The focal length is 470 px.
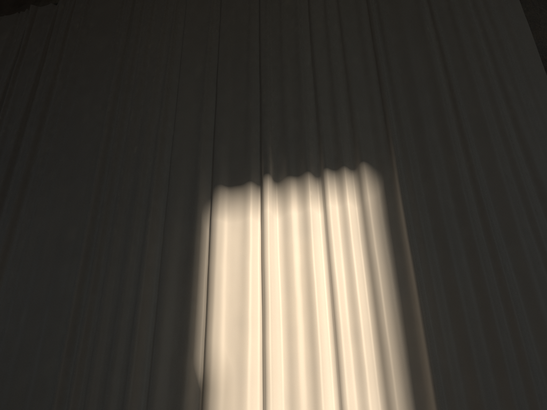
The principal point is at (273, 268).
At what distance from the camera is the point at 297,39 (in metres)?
5.86

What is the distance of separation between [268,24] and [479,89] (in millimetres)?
2821

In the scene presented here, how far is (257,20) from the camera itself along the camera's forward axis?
6259 millimetres

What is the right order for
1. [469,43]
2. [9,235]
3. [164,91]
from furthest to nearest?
[164,91], [9,235], [469,43]

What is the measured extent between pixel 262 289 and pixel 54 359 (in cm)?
228

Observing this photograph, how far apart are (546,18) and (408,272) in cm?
353

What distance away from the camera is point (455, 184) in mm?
4519

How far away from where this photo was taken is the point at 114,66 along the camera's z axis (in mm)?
6517

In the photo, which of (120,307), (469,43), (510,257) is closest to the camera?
(510,257)

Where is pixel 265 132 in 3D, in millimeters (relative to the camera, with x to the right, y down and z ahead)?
(-93, -1540, 5300)

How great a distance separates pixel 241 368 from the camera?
14.0 ft

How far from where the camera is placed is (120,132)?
5.99m

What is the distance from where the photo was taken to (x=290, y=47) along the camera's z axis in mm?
5865

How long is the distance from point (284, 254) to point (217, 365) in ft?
4.15

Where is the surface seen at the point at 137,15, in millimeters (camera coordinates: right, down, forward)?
(-2011, -3725, 6916)

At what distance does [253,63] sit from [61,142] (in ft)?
8.94

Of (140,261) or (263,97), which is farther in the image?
(263,97)

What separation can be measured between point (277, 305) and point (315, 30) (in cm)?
361

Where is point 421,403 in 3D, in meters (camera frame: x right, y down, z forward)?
(1.20, 1.10, 3.81)

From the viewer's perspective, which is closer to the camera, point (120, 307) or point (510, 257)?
point (510, 257)

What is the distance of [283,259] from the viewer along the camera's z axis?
468 cm

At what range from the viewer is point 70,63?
6.92 meters

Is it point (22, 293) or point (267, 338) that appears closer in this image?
point (267, 338)
